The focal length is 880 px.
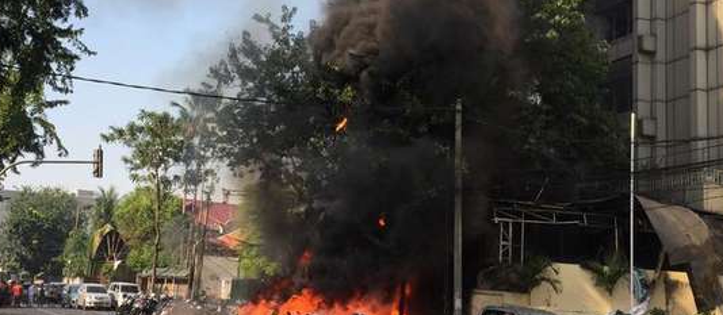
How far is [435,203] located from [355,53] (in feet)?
16.2

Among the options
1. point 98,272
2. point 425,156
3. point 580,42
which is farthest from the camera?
point 98,272

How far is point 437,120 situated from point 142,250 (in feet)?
150

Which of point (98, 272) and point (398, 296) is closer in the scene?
point (398, 296)

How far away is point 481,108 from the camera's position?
84.0 ft

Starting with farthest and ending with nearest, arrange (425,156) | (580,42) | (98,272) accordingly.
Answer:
(98,272) → (580,42) → (425,156)

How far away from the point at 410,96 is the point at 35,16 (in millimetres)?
10431

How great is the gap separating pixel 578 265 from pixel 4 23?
16.7 metres

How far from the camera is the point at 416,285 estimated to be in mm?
25215

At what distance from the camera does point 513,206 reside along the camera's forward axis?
25033 mm

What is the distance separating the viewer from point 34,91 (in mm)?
23692

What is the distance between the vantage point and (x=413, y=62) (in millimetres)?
25414

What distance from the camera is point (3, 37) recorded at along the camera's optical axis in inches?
848

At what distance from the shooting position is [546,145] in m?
27.6

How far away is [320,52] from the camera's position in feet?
89.5

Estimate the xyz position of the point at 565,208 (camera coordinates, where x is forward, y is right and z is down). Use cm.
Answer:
(2598, 589, 149)

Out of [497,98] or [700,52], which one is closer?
[497,98]

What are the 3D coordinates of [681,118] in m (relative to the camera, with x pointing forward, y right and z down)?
(34.42, 12.19, -1.51)

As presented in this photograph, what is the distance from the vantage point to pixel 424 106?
25288mm

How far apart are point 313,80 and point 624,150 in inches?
452

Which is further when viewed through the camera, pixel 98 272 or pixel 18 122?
pixel 98 272

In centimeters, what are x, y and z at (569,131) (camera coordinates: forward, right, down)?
(2905, 673, -84)

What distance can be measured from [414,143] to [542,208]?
4152 millimetres
